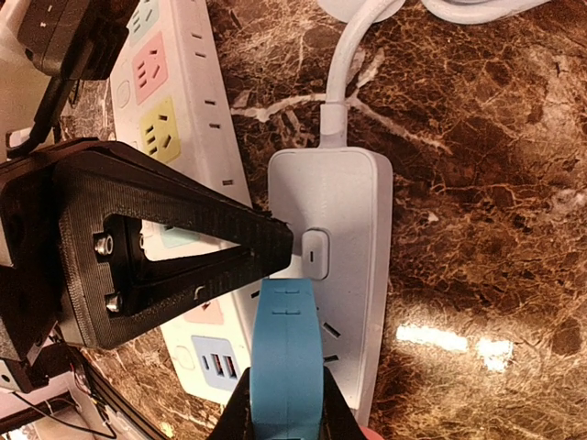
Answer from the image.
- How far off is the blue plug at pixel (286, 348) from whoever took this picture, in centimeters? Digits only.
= 6.7
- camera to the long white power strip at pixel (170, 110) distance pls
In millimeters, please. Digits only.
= 143
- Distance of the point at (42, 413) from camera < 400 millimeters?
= no
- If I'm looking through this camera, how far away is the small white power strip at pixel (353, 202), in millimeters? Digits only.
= 102
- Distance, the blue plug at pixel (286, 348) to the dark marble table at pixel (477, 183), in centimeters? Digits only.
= 8.9
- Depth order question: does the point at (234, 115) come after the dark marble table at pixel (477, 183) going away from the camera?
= yes
